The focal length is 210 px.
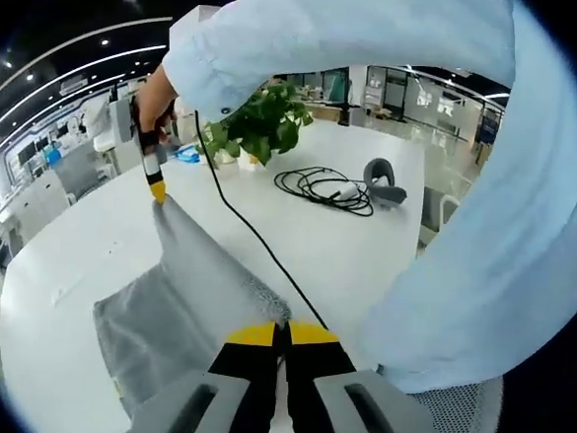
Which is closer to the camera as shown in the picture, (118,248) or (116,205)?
(118,248)

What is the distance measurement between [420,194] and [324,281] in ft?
1.719

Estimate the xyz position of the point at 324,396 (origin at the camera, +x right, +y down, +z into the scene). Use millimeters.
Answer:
(11, 53, 44)

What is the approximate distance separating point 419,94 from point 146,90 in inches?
277.98

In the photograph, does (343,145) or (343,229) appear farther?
(343,145)

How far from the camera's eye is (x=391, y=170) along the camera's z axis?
0.608m

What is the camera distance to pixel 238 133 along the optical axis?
589mm

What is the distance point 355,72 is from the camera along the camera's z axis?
15.686ft

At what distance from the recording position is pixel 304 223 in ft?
1.614

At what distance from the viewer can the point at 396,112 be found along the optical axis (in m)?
5.360

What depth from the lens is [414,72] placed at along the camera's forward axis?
170.20 inches

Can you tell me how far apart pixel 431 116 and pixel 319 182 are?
261.14 inches

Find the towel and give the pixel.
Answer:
[195, 303]

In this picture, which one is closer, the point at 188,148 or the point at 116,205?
the point at 116,205

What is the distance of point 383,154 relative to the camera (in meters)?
0.956

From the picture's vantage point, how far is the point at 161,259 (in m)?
0.371

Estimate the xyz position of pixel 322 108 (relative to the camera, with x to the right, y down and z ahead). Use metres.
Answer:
(0.423, -1.383, 2.412)

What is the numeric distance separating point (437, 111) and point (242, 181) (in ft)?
22.417
